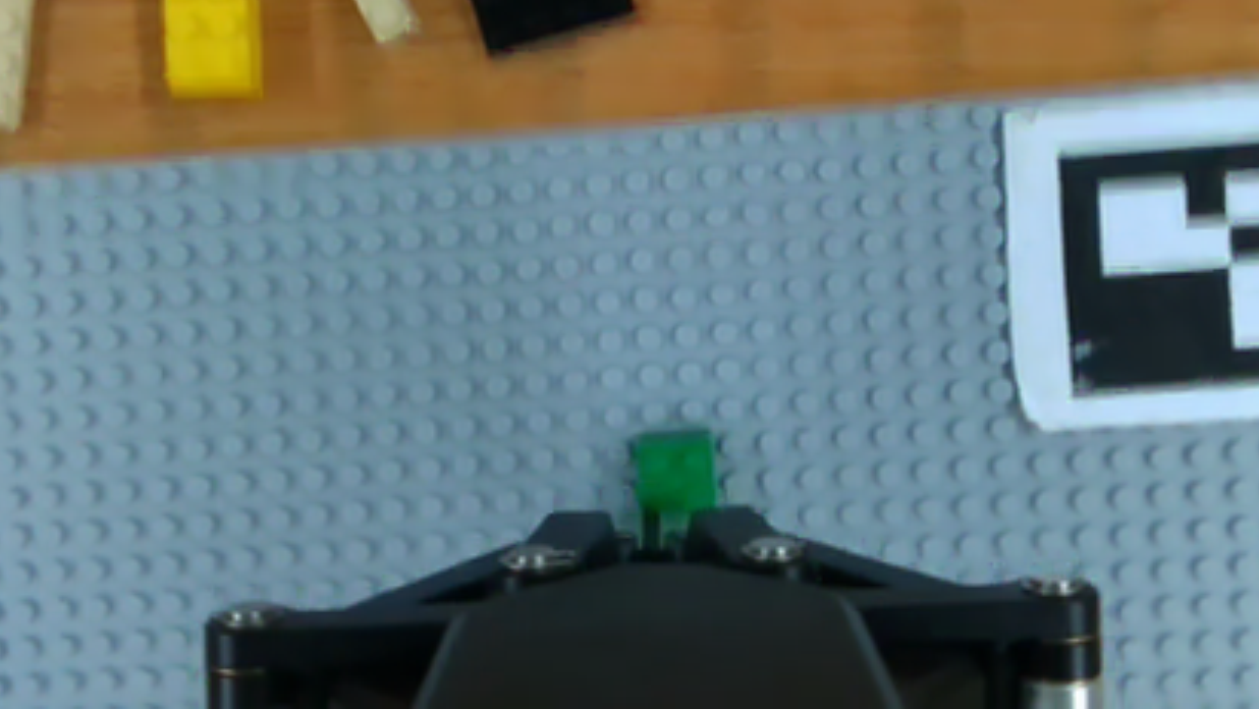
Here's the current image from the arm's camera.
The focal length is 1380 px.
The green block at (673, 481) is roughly 1.7 centimeters across.
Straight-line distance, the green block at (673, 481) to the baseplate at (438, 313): 6.0 centimeters.
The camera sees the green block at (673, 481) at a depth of 28.0 centimeters.
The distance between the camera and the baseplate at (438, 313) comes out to 28.7 centimeters.
